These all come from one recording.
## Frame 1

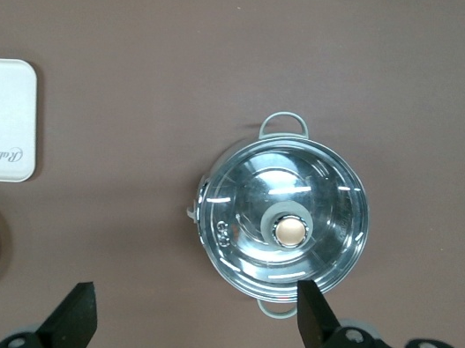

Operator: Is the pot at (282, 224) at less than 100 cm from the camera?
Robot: Yep
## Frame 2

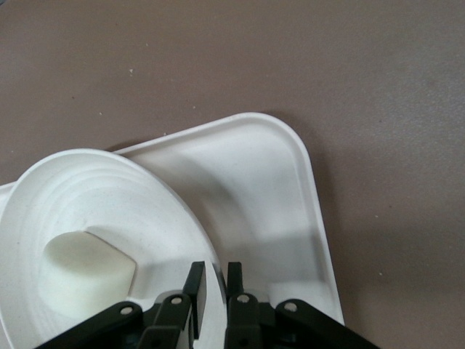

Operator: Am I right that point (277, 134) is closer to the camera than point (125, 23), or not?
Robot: Yep
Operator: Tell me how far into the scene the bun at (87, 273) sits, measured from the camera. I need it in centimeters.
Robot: 17.5 cm
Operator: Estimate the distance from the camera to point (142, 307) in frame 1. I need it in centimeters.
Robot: 64.2 cm
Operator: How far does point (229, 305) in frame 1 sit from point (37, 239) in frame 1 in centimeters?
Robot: 38.0 cm
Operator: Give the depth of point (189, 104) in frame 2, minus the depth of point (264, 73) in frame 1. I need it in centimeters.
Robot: -42.1 cm
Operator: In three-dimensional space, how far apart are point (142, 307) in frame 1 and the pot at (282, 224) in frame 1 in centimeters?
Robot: 35.4 cm
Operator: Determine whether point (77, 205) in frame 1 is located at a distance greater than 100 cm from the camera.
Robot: Nope
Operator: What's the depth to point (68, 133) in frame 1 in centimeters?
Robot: 60.7 cm
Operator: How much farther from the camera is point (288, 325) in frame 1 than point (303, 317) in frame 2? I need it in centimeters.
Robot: 54.8 cm
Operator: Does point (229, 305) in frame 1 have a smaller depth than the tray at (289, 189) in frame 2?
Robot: Nope
